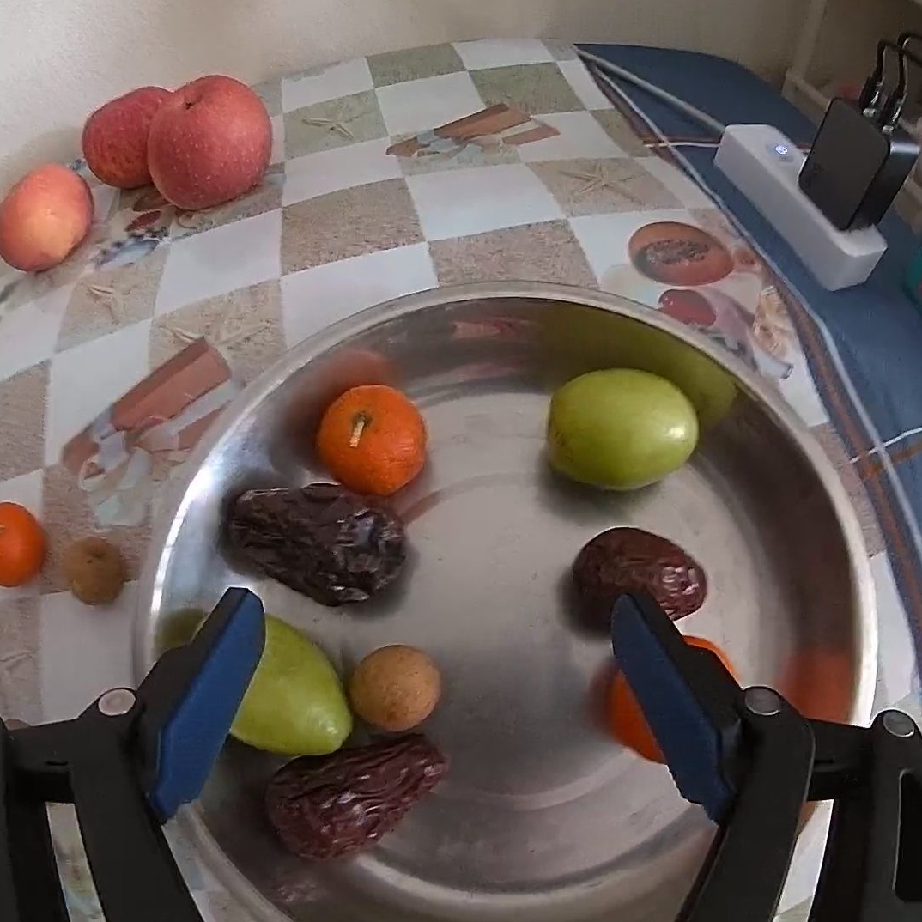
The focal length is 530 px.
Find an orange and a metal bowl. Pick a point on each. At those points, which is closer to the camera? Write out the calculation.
Orange: at (373, 433), depth ≈ 15.8 cm
Metal bowl: at (554, 855), depth ≈ 12.5 cm
Comparison: 12.5 < 15.8
Closer to the camera: metal bowl
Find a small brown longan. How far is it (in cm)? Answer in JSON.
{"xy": [396, 684], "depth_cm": 13.3}
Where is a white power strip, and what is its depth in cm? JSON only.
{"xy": [759, 157], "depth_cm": 21.5}
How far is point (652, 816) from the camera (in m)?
0.127
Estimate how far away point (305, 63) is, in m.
0.317
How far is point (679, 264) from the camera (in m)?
0.200
